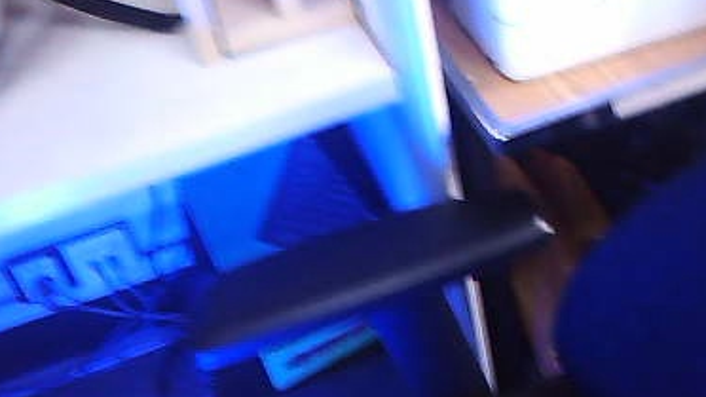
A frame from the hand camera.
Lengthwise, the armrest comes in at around 0.254 metres.
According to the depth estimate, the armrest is 0.597 metres from the camera.
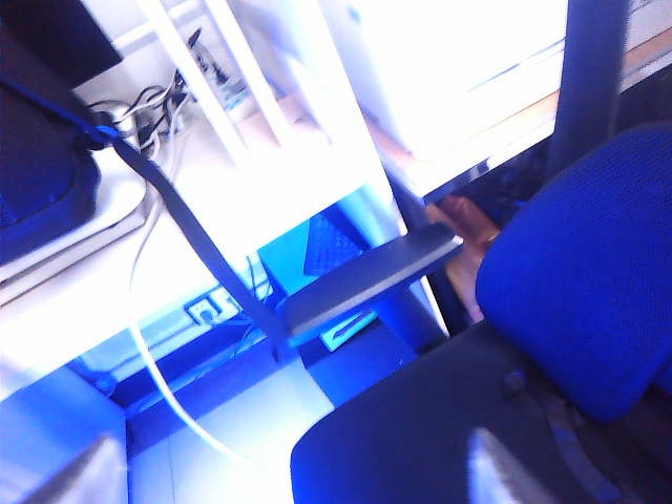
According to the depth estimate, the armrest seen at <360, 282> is 0.602 metres from the camera.
